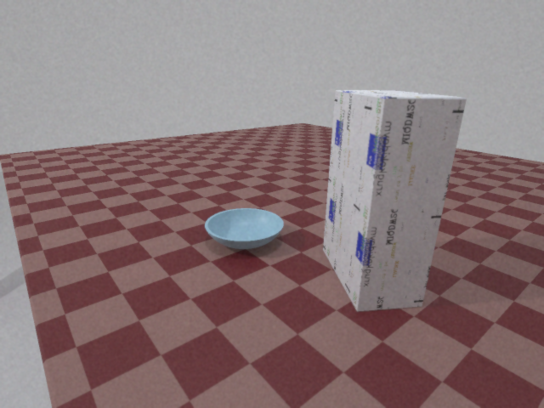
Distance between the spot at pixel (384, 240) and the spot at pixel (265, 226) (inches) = 6.5
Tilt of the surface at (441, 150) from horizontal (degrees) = 90
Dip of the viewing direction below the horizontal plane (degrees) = 21
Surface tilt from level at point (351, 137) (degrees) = 90
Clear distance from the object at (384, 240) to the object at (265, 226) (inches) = 1.7
